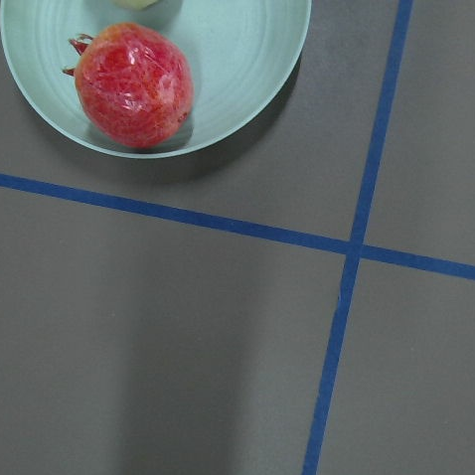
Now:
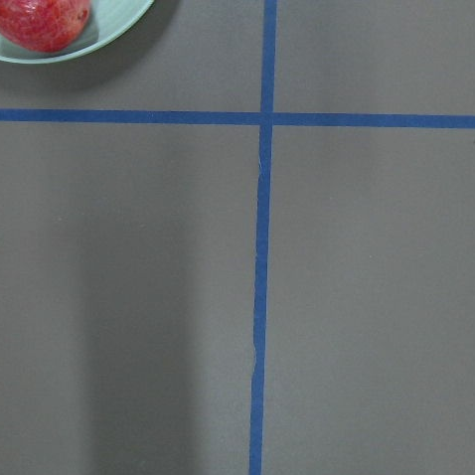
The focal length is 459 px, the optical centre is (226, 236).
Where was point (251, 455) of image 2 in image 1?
out of view
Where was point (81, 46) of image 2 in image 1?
[174, 147]
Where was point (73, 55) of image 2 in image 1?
[163, 155]
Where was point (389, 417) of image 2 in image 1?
out of view
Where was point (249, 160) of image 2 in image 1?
[329, 291]
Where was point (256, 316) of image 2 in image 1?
[307, 463]
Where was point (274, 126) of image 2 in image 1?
[362, 259]
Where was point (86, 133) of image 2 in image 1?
[159, 230]
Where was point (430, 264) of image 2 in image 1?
out of view
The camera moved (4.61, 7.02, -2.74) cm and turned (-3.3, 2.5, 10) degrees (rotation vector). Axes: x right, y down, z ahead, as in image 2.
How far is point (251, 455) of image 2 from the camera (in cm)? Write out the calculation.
Same point in image 1: out of view, so can't triangulate
Depth ≈ 38.0 cm
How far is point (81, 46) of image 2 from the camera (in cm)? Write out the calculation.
Same point in image 1: (174, 147)
Lens distortion: small
Corrected for the turn = (174, 147) rotated by (3.3, -2.5, -10) degrees = (136, 131)
Disparity in y = 131 - 46 = 85 px
Pixels from centre = 131 - 236 = -105 px
Depth = (focal length × move down - pixels from centre × move ahead) / disparity = (459 × 7.02 - (-105) × (-2.74)) / 85 = (3222.18 - 287.7) / 85 = 2934.48 / 85 = 34.5 cm
